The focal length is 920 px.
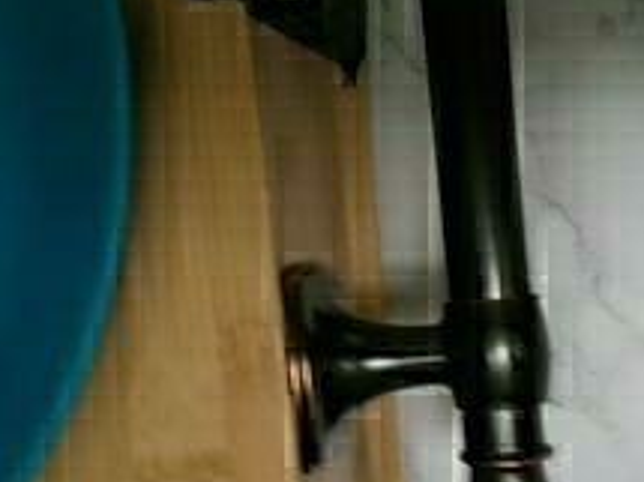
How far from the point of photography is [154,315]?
206 mm

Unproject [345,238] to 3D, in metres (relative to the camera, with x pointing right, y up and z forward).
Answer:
(0.008, 0.001, 0.300)

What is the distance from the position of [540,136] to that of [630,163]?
3.2cm

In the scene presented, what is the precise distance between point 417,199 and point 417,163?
13 millimetres

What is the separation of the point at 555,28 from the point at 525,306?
4.95 inches

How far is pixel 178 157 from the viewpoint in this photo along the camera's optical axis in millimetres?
204

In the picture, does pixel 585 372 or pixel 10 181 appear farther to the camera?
pixel 585 372

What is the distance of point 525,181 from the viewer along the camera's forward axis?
315mm

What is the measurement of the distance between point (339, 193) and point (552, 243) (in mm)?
76

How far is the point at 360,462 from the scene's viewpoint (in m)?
0.287

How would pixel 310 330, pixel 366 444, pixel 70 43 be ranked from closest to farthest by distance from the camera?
1. pixel 70 43
2. pixel 310 330
3. pixel 366 444

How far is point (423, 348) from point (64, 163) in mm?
97

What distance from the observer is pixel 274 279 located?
200 mm

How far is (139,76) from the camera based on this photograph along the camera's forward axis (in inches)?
8.11

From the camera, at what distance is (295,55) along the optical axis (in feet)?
0.864

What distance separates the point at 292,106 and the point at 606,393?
148 millimetres

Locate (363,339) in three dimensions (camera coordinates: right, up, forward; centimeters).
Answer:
(1.1, -2.5, 23.2)

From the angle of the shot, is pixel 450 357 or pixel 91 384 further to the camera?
pixel 450 357

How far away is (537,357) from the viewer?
0.227m

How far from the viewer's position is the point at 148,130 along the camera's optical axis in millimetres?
205

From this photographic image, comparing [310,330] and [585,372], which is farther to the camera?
[585,372]

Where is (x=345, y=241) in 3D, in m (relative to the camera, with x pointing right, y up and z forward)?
(0.008, 0.000, 0.300)

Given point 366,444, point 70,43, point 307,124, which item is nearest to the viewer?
point 70,43
